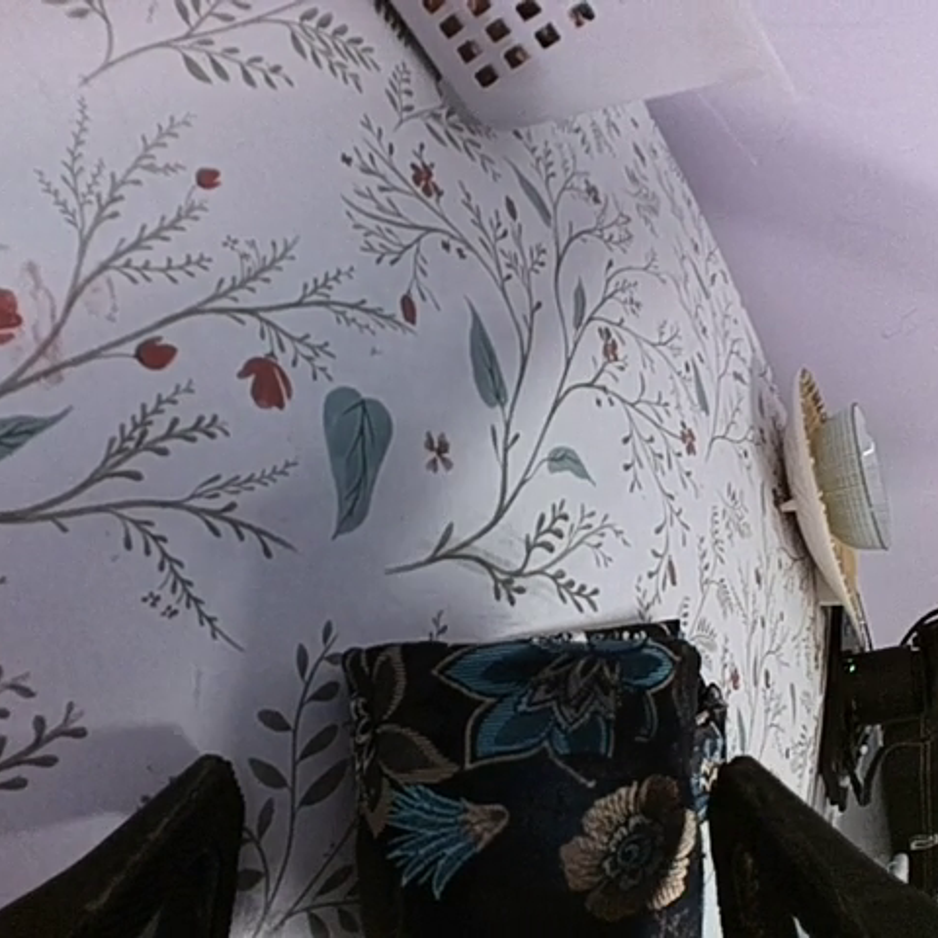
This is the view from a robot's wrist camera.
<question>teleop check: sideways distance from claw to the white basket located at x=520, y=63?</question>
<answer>Right by 1.4 centimetres.</answer>
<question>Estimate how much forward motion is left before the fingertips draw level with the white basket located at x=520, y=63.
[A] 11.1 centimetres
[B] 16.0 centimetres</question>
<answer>[B] 16.0 centimetres</answer>
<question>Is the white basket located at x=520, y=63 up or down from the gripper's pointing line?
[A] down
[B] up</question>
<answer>[B] up</answer>
